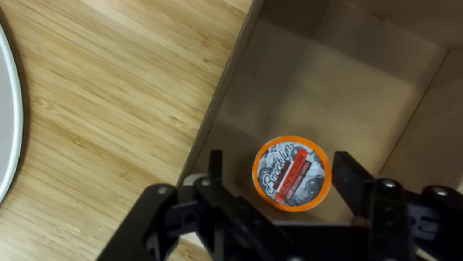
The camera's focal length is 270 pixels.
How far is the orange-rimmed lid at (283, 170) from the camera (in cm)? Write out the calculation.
True size ≈ 5.0 cm
Edges: (254, 161), (329, 186)
Apparent size = √((329 − 254)² + (186 − 161)²) = 79 px
Depth = focal length × true size ÷ apparent size = 270 × 5.0 ÷ 79 = 17.1 cm
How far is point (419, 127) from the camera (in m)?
0.195
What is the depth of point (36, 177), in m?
0.232
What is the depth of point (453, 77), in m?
0.184
